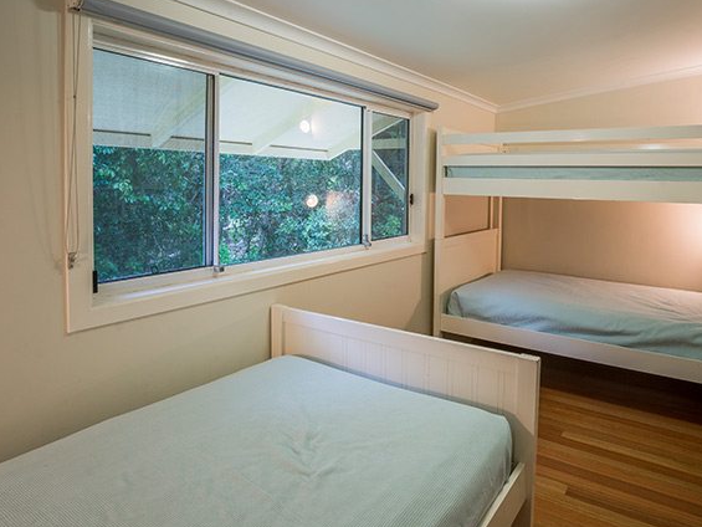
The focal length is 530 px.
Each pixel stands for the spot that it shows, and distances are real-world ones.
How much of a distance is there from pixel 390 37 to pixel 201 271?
1.43 m

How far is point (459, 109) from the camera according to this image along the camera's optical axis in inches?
154

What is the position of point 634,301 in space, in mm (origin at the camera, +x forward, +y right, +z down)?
(3318, 1828, 244)

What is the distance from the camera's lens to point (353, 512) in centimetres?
120

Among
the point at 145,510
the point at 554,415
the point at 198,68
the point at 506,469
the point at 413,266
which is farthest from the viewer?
the point at 413,266

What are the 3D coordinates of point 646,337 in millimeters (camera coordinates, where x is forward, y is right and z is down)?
(2880, 1659, 415)

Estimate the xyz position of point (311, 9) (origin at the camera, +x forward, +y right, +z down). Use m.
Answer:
(2.20, -0.16, -1.04)

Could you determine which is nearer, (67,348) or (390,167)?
(67,348)

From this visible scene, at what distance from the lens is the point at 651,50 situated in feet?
9.90

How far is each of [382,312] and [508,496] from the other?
1700 mm

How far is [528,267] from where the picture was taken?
459 cm

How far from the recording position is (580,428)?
9.15 feet

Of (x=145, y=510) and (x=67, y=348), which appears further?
(x=67, y=348)

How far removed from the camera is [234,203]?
2406 mm

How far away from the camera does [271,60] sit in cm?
222

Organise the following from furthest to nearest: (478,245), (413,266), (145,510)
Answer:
(478,245), (413,266), (145,510)

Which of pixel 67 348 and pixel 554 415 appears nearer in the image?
pixel 67 348

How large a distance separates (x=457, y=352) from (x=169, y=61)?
150 centimetres

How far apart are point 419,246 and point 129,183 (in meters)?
2.01

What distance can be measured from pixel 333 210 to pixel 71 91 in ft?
5.10

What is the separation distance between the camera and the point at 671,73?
3666 mm

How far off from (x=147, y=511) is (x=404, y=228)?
8.60 feet

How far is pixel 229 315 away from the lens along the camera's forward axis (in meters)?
2.23
